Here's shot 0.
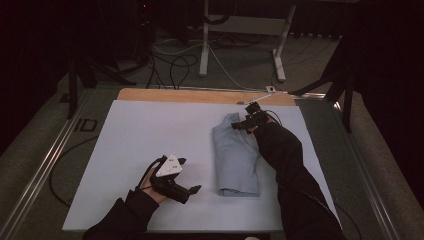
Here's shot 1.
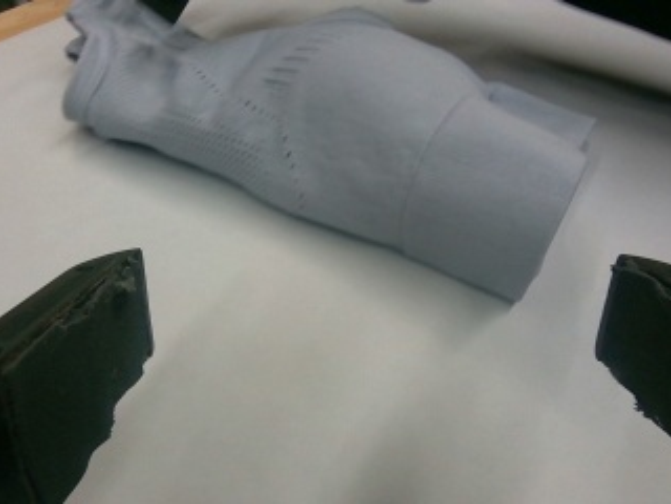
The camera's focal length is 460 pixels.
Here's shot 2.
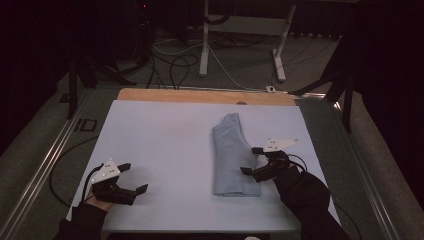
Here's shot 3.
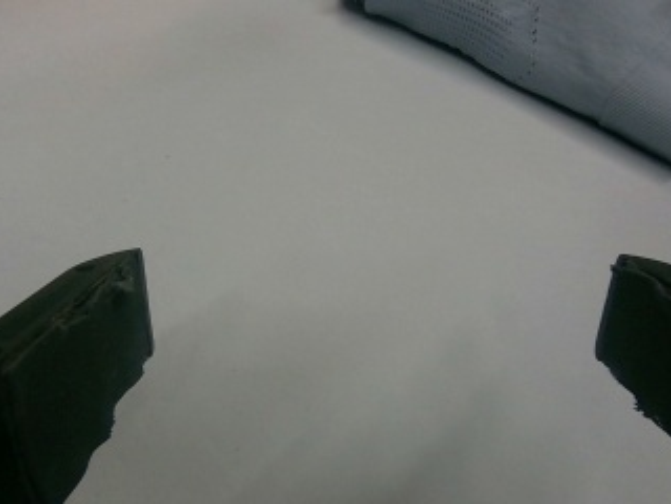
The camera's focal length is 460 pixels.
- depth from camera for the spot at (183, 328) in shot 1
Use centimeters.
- Maybe 18.9 cm.
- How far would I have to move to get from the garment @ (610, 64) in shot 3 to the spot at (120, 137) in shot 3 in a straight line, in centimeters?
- Roughly 27.2 cm in a straight line.
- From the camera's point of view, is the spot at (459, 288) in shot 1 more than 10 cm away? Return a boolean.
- true
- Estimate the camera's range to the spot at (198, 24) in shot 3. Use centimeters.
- It's roughly 31.5 cm from the lens.
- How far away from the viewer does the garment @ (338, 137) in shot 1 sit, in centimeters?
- 20.3 cm or so.
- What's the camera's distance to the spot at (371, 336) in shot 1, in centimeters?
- Maybe 18.8 cm.
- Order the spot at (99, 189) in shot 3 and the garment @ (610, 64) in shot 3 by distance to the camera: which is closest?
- It's the spot at (99, 189) in shot 3.
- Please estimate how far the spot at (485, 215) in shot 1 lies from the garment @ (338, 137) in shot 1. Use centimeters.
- I get 7.2 cm.
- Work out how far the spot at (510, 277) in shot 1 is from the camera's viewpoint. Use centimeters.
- It's roughly 18.9 cm from the lens.
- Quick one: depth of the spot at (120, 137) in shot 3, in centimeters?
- Roughly 22.5 cm.
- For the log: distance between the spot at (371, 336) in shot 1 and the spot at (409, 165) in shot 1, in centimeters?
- It's about 7.4 cm.
